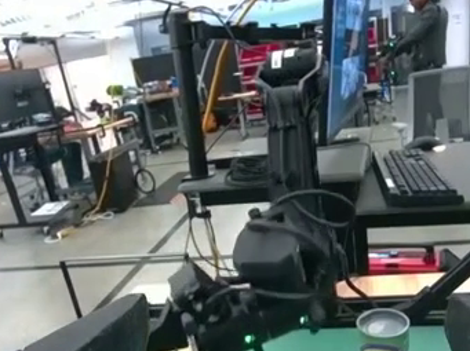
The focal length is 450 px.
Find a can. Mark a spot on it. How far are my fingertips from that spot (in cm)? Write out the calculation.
Where the fingertips would meet: pixel (300, 313), depth ≈ 11.0 cm
Can: pixel (385, 325), depth ≈ 55.6 cm
Ahead = object depth - fingertip depth = 55.6 - 11.0 = 44.6 cm
Right of the fingertips ≈ 14.7 cm
Down from the fingertips ≈ 9.3 cm
Distance = √(ahead² + right² + down²) = √(44.6² + 14.7² + 9.3²) = 47.9 cm
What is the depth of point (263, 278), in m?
0.41
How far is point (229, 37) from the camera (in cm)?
107.0
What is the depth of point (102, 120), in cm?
471.9
